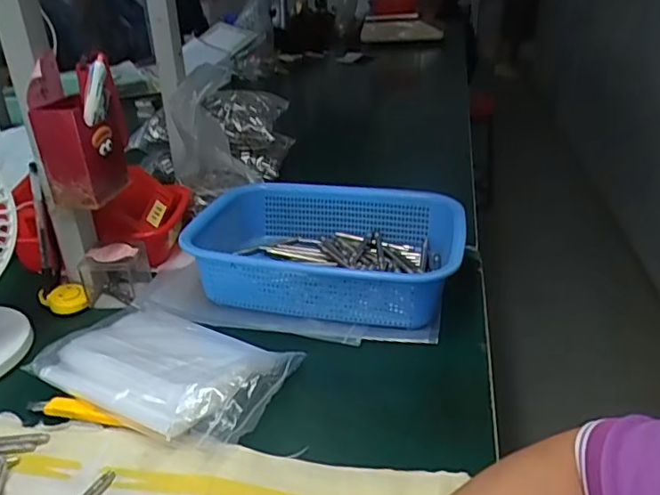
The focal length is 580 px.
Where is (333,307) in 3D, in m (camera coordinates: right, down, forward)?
(0.004, 0.060, 0.569)

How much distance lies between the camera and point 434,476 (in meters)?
0.404

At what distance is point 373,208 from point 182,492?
405 mm

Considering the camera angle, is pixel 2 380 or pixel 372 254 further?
pixel 372 254

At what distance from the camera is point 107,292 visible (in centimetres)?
67.4

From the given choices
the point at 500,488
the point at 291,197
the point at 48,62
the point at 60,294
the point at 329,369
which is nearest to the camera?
the point at 500,488

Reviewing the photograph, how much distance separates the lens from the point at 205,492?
1.326ft

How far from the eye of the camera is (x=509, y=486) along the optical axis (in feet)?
1.082

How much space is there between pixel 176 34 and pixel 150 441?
673 mm

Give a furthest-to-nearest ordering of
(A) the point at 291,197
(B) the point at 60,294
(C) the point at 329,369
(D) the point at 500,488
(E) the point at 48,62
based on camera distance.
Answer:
(A) the point at 291,197 → (B) the point at 60,294 → (E) the point at 48,62 → (C) the point at 329,369 → (D) the point at 500,488

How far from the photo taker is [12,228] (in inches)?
20.56

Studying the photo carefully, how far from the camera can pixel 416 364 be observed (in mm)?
523

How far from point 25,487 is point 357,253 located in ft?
1.283

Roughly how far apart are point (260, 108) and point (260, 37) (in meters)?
1.409

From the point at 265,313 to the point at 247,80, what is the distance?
6.004 feet

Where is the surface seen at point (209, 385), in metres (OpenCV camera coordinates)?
(-0.095, 0.108, 0.453)

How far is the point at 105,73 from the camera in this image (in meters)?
0.580

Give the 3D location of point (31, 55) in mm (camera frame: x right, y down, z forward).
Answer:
(-286, -184, 552)

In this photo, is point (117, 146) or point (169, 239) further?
point (169, 239)

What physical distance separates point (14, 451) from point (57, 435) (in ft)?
0.104

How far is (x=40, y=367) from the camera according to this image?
0.514 meters

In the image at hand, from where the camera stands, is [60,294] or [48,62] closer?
[48,62]

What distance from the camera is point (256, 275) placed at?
0.577m
